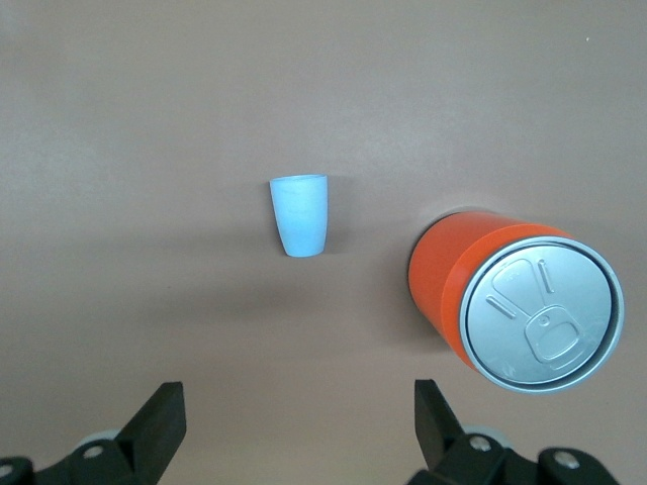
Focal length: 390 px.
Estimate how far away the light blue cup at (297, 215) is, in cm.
51.8
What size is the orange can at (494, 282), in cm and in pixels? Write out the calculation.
Actual size ≈ 24.8 cm
Edge pixels: (424, 235), (606, 358)
Size in the image = √((606 − 424)² + (358 − 235)²) = 220 px
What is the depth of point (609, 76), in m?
0.542
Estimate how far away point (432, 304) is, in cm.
46.6
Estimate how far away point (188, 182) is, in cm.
56.8
